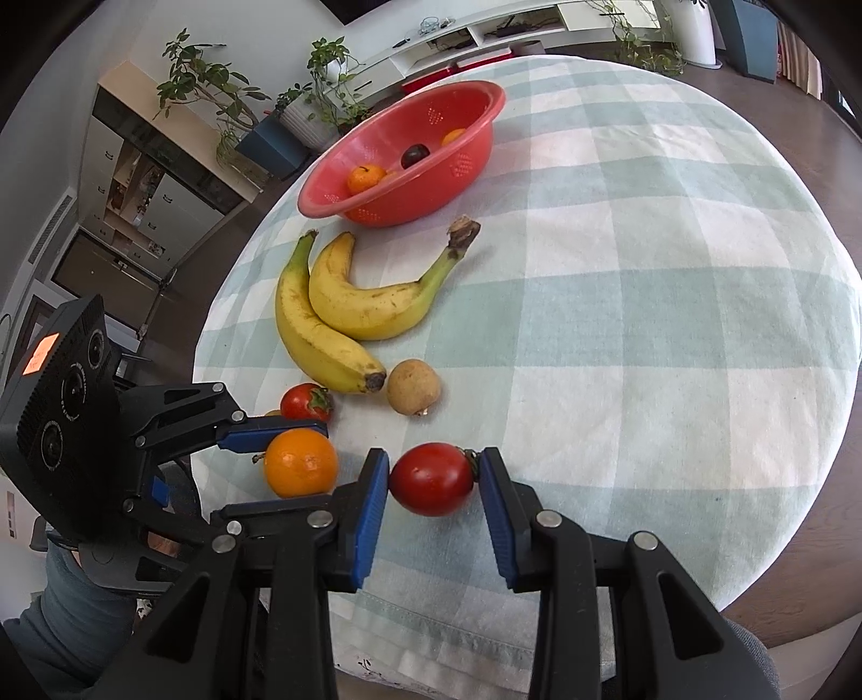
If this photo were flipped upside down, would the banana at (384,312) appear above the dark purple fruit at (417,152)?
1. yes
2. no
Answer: 1
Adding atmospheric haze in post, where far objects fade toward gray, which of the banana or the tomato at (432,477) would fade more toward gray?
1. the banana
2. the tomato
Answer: 1
